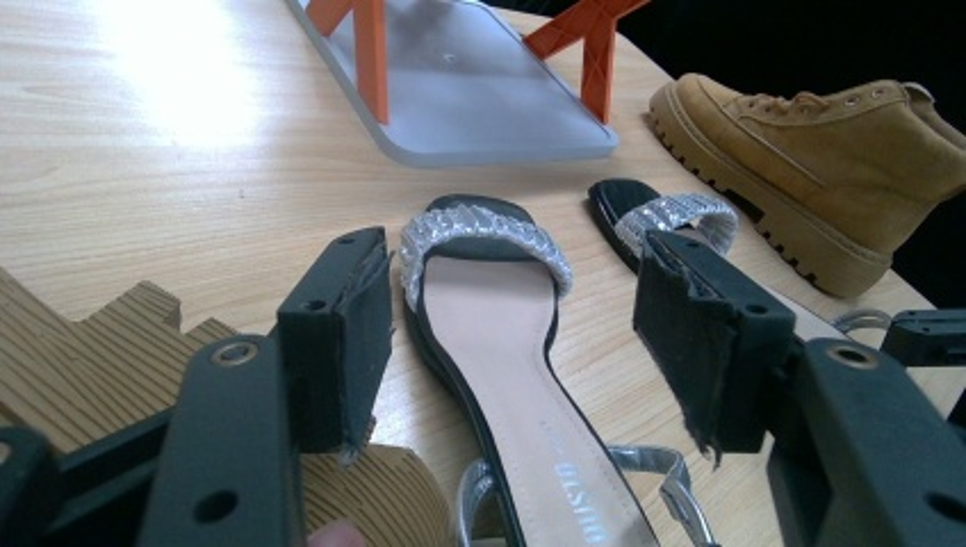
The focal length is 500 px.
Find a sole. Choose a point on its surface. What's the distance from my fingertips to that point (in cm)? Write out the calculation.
Where the fingertips would meet: at (504, 251), depth ≈ 10.8 cm
Sole: at (837, 265), depth ≈ 42.5 cm
Forward = object depth - fingertip depth = 42.5 - 10.8 = 31.7 cm
Right of the fingertips ≈ 30.3 cm
Down from the fingertips ≈ -0.2 cm
Total distance = √(forward² + right² + down²) = √(31.7² + 30.3² + (-0.2)²) = 43.9 cm
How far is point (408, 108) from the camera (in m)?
0.356
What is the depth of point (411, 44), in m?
0.425
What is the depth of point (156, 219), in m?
0.227
